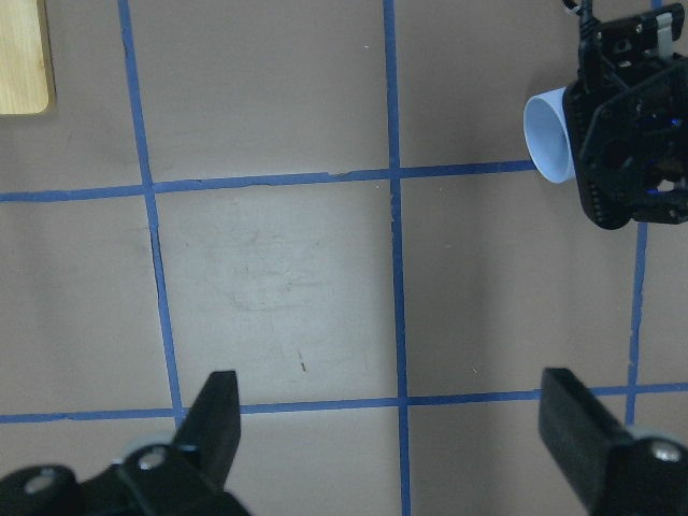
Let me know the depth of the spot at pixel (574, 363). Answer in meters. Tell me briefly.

0.505 m.

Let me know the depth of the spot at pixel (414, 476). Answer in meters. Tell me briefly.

0.519 m.

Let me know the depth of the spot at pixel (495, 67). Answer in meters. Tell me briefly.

0.473 m.

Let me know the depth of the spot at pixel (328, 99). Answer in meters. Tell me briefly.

0.465 m.

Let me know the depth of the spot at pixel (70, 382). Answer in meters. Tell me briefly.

0.506 m.

